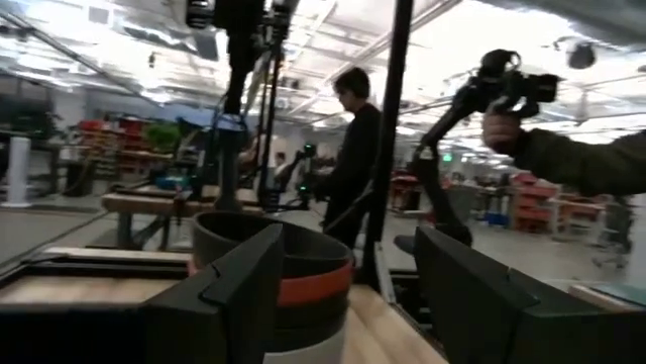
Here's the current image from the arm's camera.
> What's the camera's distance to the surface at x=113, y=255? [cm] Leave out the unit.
77.0
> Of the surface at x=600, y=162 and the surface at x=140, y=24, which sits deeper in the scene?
surface at x=140, y=24
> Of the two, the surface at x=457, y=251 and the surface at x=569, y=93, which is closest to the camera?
surface at x=457, y=251
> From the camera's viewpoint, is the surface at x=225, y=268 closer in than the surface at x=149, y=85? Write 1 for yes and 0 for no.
1
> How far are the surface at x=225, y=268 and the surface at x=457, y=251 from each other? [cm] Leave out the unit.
5.7
